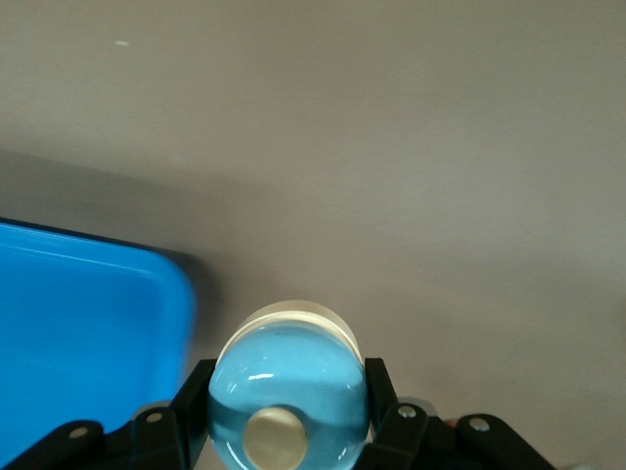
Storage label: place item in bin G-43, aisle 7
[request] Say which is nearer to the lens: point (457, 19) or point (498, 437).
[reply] Point (498, 437).
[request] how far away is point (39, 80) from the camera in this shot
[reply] 24.3 cm.
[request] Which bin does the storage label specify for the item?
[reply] The storage label specifies bin G-43.
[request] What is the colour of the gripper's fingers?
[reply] Black
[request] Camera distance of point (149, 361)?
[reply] 27.0 cm.
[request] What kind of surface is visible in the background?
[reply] A plain, greyish-beige surface
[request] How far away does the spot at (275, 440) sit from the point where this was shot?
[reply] 11.1 cm.
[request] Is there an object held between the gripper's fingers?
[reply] Yes, there is.
